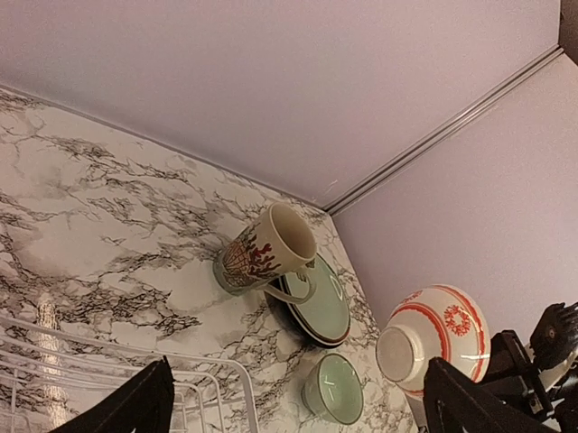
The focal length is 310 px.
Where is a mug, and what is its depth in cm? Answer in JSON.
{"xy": [277, 245], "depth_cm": 37.5}
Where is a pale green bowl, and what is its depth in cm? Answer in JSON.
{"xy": [331, 392], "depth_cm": 44.9}
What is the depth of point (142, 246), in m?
0.37
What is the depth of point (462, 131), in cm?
77.2
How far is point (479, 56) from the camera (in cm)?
57.6
